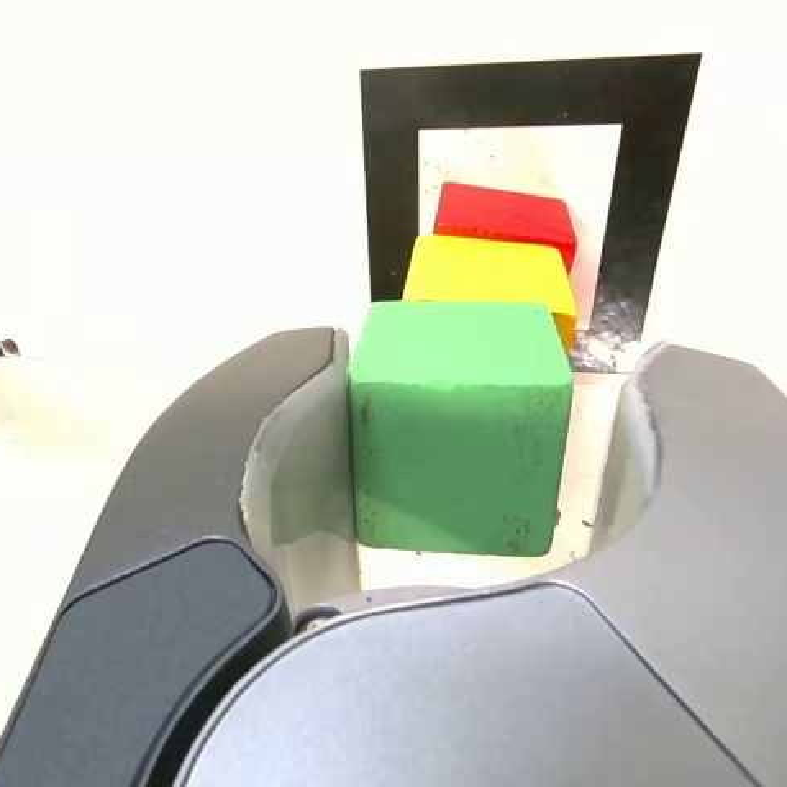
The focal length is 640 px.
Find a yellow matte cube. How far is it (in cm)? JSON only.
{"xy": [453, 269], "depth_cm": 16.5}
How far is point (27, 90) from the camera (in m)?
0.219
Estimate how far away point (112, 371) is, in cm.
28.3
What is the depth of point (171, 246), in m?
0.243
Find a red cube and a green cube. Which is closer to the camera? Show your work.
Red cube: at (471, 212), depth ≈ 18.8 cm
Green cube: at (468, 443), depth ≈ 10.3 cm
Compare the depths: 10.3 < 18.8
Answer: green cube
